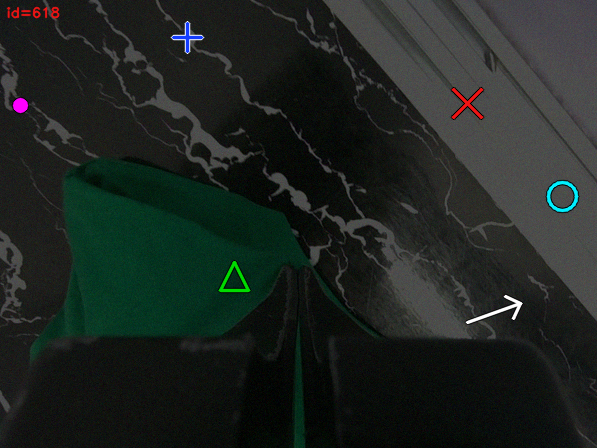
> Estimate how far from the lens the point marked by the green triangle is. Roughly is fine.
21cm
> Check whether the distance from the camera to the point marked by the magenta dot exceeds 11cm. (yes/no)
yes
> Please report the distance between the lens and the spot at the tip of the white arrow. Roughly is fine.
21cm
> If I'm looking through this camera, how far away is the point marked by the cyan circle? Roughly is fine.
19cm
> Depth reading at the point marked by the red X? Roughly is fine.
19cm
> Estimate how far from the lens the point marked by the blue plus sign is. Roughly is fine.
20cm
